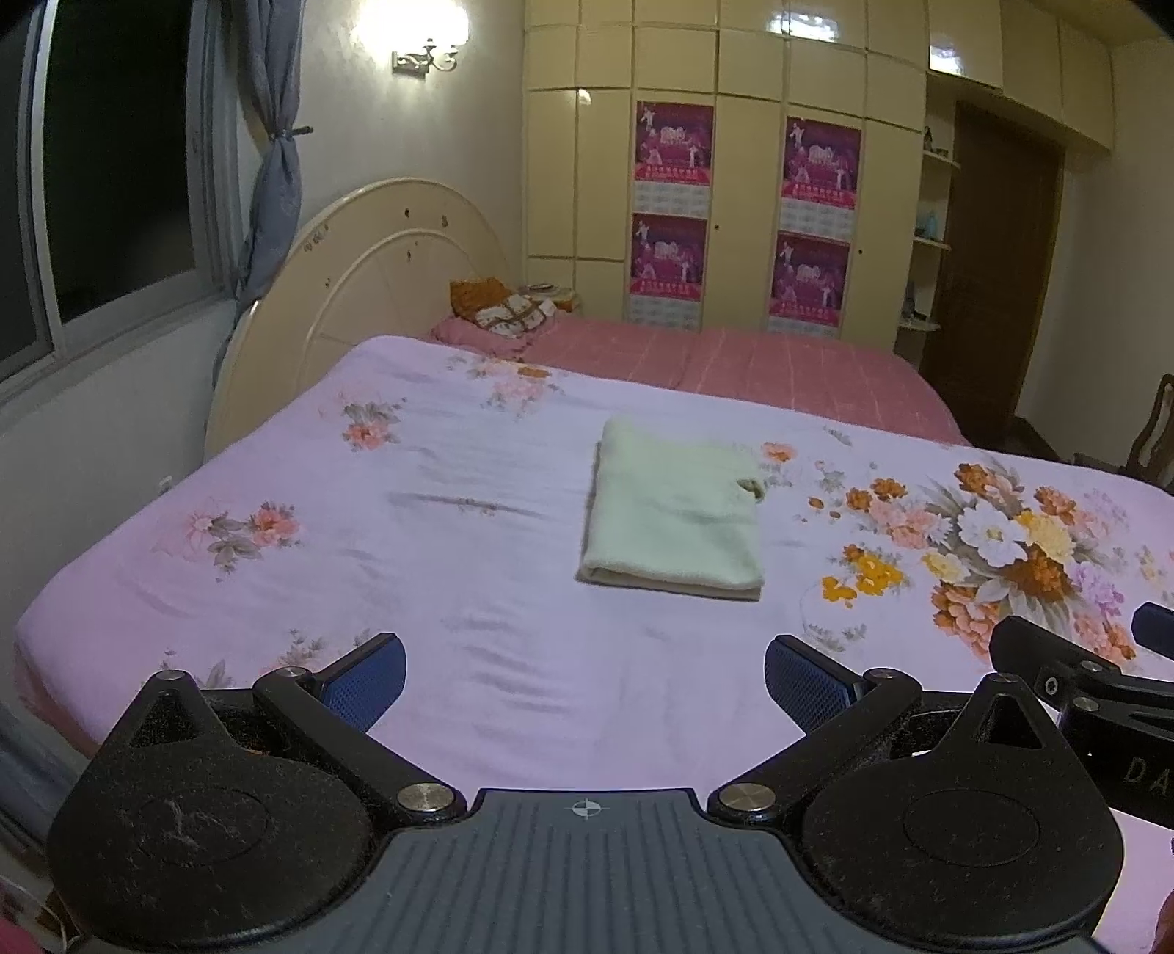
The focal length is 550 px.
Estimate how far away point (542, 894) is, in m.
0.048
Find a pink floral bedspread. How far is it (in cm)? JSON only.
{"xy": [440, 572], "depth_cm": 54.4}
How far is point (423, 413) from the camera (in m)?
0.794
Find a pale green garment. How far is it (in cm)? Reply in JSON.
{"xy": [675, 514], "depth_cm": 59.7}
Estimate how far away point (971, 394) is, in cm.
303.2
